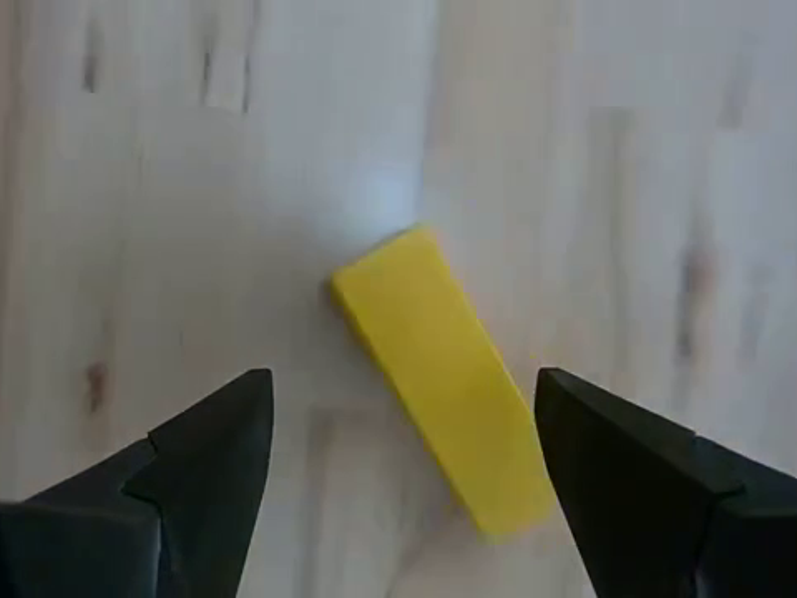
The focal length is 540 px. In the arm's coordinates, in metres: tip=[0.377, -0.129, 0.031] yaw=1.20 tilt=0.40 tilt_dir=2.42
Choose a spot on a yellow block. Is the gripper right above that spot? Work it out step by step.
Yellow block: pixel (397, 289)
Spot straight below the gripper: (385, 382)
Gap right in the picture ~ 0.003 m
Gap up in the picture ~ 0.022 m
Picture right, in the arm's axes = (cos(yaw), sin(yaw)) = (cos(1.20), sin(1.20)) = (0.362, 0.932)
Picture up, in the arm's axes = (-sin(yaw), cos(yaw)) = (-0.932, 0.362)
Move = gap right * picture right + gap up * picture up = 0.003 * (0.362, 0.932) + 0.022 * (-0.932, 0.362) = (-0.019, 0.011) m
Target = tip + move = (0.377, -0.129) + (-0.019, 0.011) = (0.358, -0.118) m
Distance to move = sqrt((-0.019)**2 + 0.011**2) = 0.022 m
Lined up (within 0.02 m)? 0.022 >= 0.02, so no
